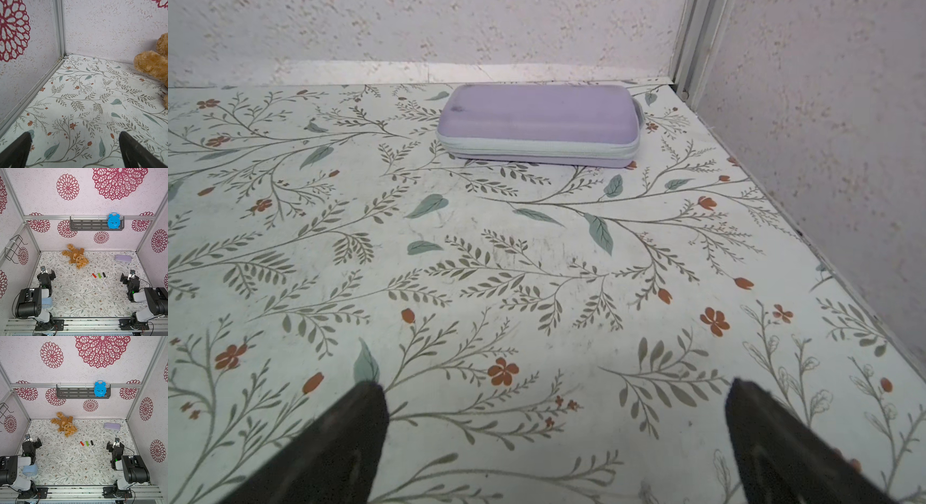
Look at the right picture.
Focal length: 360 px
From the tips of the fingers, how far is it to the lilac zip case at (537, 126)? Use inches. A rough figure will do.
10 in
